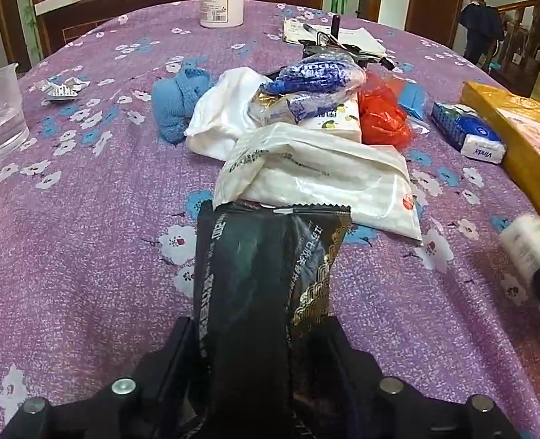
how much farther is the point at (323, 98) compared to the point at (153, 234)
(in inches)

1.4 inches

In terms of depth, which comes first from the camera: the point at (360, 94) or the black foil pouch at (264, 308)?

The black foil pouch at (264, 308)

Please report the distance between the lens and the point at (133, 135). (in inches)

9.2 inches

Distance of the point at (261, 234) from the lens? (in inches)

3.8 inches

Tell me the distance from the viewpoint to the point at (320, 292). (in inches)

4.0 inches

